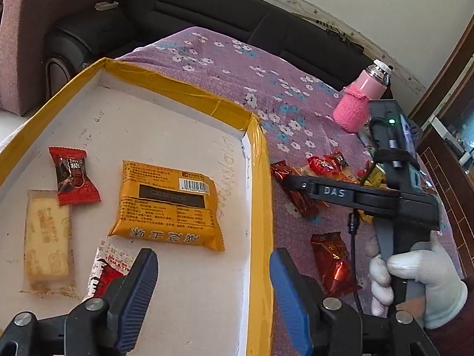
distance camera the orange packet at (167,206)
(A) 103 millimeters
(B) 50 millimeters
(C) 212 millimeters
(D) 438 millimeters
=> (C) 212 millimeters
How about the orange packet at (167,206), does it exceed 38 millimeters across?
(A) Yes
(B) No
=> (A) Yes
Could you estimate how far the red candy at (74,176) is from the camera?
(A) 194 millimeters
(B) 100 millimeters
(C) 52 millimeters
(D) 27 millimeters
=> (A) 194 millimeters
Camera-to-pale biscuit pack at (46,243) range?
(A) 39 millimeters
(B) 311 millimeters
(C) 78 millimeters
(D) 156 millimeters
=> (D) 156 millimeters
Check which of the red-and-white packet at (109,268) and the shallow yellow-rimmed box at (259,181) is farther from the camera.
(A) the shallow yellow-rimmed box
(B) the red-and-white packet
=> (A) the shallow yellow-rimmed box
